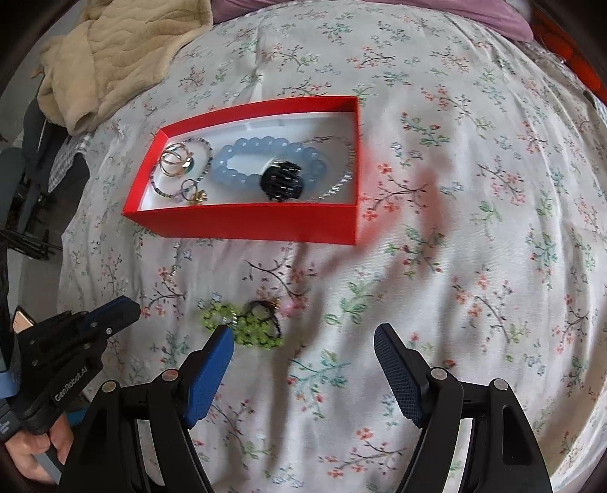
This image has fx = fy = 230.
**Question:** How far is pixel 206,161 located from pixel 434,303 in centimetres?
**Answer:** The actual distance between pixel 206,161 and pixel 434,303 is close to 20 centimeters.

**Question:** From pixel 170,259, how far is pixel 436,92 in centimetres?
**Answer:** Pixel 170,259 and pixel 436,92 sit about 32 centimeters from each other.

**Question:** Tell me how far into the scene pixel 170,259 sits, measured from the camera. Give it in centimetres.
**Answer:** Pixel 170,259 has a depth from the camera of 19 centimeters.

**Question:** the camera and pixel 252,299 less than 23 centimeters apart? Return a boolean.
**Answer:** True

